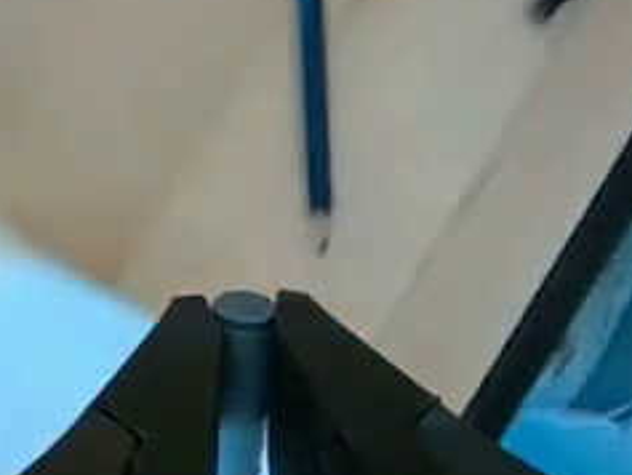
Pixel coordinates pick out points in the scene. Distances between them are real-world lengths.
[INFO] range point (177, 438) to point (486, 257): 24.0 centimetres
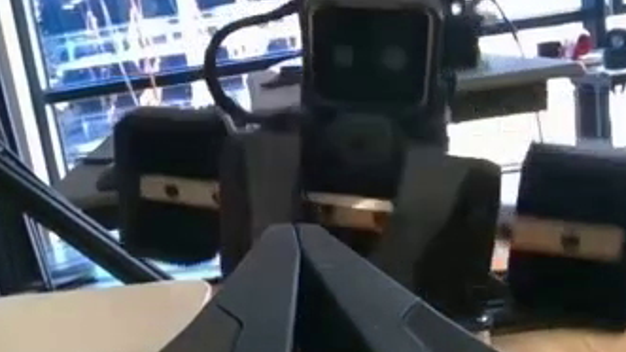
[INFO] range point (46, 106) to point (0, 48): 44.3 centimetres
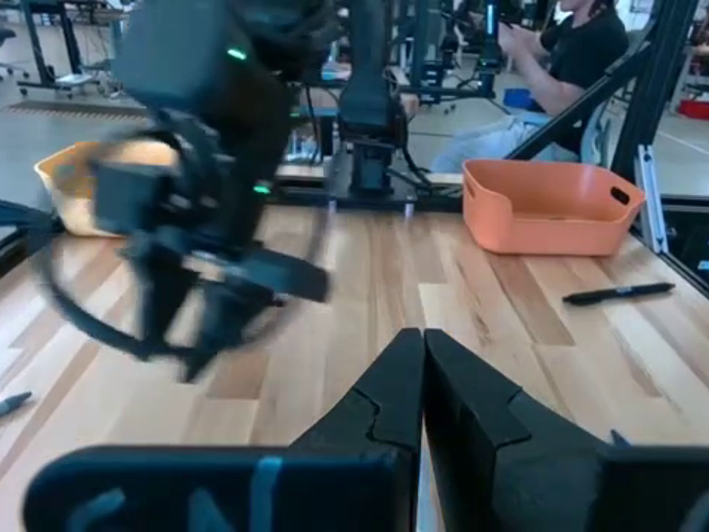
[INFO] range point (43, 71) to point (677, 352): 548.4 centimetres
